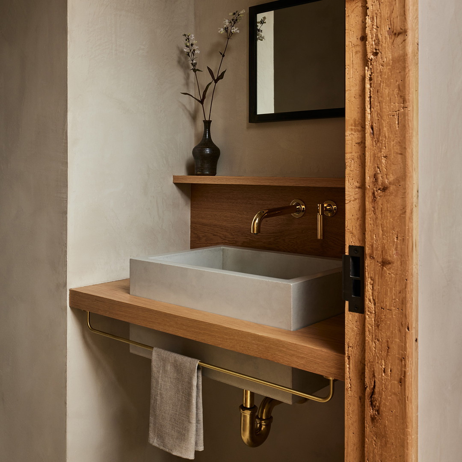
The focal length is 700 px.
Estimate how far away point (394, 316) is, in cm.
156.8
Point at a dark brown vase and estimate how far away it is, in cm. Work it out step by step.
Location: (206, 153)
Edge pixels: (205, 174), (207, 120)
Size in the image = sqrt((207 - 205)^2 + (174 - 120)^2) = 54 px
Physical size ≈ 20.7 cm
Depth = focal length * physical size / size in the image = 700 * 20.7 / 54 = 268.3 cm
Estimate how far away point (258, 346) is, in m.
1.886
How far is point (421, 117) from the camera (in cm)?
157.0
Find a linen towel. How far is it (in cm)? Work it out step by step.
Location: (176, 404)
Edge pixels: (170, 351), (180, 457)
Size in the image = sqrt((180 - 170)^2 + (457 - 351)^2) = 106 px
Physical size ≈ 32.5 cm
Depth = focal length * physical size / size in the image = 700 * 32.5 / 106 = 214.6 cm
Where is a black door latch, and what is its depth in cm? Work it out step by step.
Location: (353, 278)
Edge pixels: (353, 245), (354, 312)
Size in the image = sqrt((354 - 353)^2 + (312 - 245)^2) = 67 px
Physical size ≈ 15.6 cm
Depth = focal length * physical size / size in the image = 700 * 15.6 / 67 = 163.0 cm
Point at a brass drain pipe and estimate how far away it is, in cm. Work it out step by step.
Location: (256, 419)
Edge pixels: (252, 447), (253, 392)
Size in the image = sqrt((253 - 252)^2 + (447 - 392)^2) = 55 px
Physical size ≈ 18.0 cm
Depth = focal length * physical size / size in the image = 700 * 18.0 / 55 = 229.1 cm
